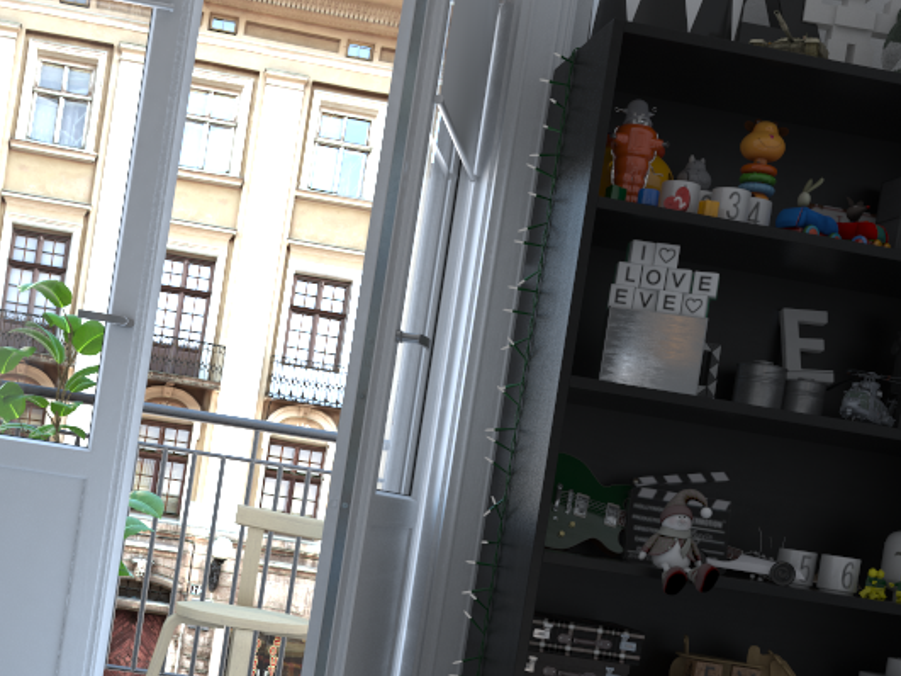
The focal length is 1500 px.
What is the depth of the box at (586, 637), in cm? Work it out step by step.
Opposite edges: (531, 632), (642, 648)
Actual span ≈ 20.6 cm
Span in pixels = √((642 - 531)² + (648 - 632)²) = 112 px
Distance from the camera = focal length · actual span / span in pixels = 1500 · 20.6 / 112 = 275.9 cm
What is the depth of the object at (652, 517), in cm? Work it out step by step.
Opposite edges: (625, 510), (729, 509)
Actual span ≈ 19.8 cm
Span in pixels = √((729 - 625)² + (510 - 509)²) = 104 px
Distance from the camera = focal length · actual span / span in pixels = 1500 · 19.8 / 104 = 285.6 cm
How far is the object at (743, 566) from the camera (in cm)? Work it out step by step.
Opposite edges: (706, 557), (796, 578)
Actual span ≈ 16.7 cm
Span in pixels = √((796 - 706)² + (578 - 557)²) = 92 px
Distance from the camera = focal length · actual span / span in pixels = 1500 · 16.7 / 92 = 272.3 cm
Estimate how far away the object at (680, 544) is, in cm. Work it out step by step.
Opposite edges: (674, 493), (702, 592)
Actual span ≈ 17.7 cm
Span in pixels = √((702 - 674)² + (592 - 493)²) = 103 px
Distance from the camera = focal length · actual span / span in pixels = 1500 · 17.7 / 103 = 257.8 cm
